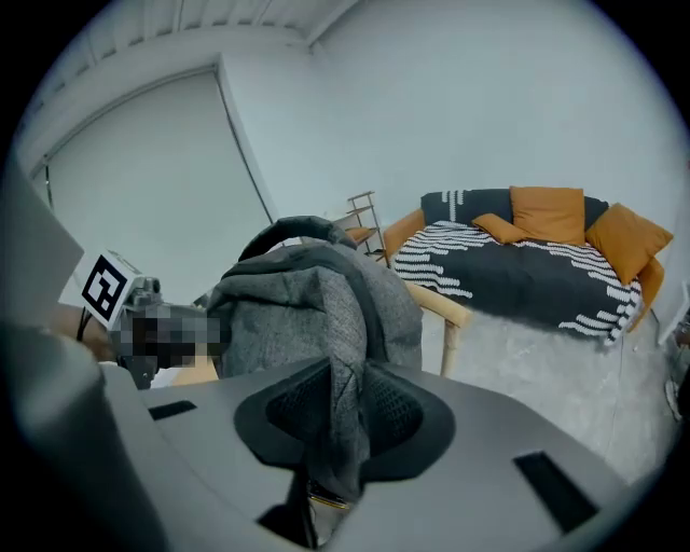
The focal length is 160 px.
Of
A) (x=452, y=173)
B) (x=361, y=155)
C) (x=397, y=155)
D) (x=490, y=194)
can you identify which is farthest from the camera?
(x=361, y=155)

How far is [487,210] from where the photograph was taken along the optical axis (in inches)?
42.51

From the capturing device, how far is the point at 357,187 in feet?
6.192

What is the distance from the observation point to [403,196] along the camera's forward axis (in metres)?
1.715

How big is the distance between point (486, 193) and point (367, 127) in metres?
1.429

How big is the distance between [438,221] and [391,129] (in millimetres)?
1076

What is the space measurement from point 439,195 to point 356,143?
1.180 m

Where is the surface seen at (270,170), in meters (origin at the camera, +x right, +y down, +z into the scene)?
(-0.656, -0.940, 1.227)

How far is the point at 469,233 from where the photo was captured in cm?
111.2

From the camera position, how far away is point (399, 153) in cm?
144.8

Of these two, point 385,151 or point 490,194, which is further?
point 385,151

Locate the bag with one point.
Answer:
(314,306)

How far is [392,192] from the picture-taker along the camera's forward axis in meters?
1.773

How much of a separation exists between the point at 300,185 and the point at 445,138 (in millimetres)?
1426

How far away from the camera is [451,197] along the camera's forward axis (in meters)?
1.296

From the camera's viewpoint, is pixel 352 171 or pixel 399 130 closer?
pixel 399 130

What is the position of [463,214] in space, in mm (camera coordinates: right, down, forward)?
(1075, -580, 1255)

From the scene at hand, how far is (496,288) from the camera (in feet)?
2.571
